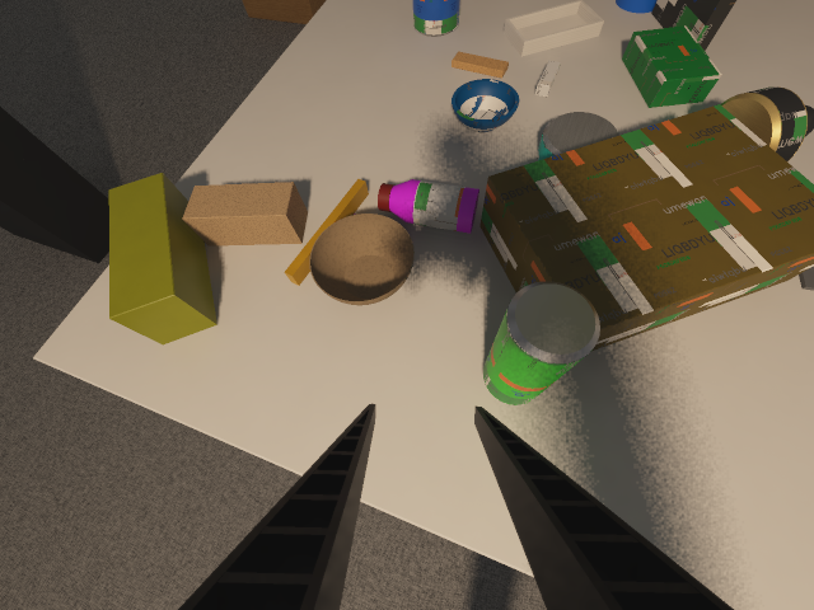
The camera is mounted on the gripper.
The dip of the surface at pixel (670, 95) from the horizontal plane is 90°.
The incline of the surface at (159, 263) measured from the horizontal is 0°.
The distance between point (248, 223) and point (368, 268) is 14 cm.
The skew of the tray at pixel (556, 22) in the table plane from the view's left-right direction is 17°.
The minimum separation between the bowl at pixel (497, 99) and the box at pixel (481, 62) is 6 cm.
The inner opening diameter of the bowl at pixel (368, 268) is 10 cm.
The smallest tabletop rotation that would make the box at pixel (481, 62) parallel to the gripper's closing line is 26°.
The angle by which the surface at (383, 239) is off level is 55°.
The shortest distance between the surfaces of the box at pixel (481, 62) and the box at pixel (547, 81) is 5 cm.
